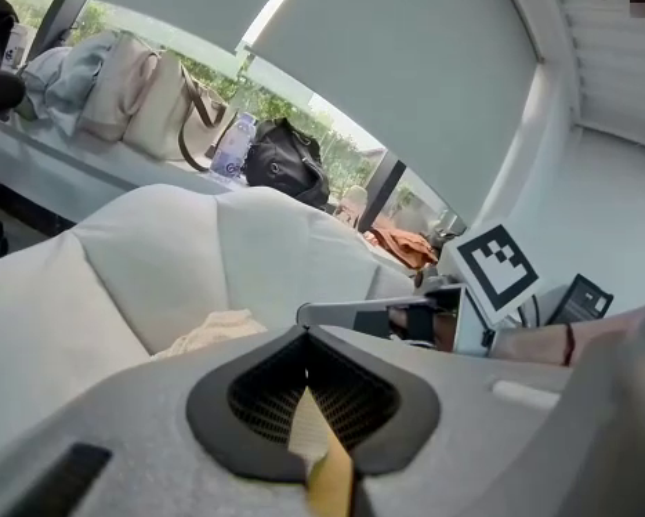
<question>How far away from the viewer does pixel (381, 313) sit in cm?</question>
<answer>15.1 centimeters</answer>
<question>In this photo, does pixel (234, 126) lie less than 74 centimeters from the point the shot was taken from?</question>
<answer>Yes</answer>
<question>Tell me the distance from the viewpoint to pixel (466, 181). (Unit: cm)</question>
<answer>113.2 centimeters</answer>
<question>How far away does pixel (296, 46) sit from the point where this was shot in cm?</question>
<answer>47.7 centimeters</answer>
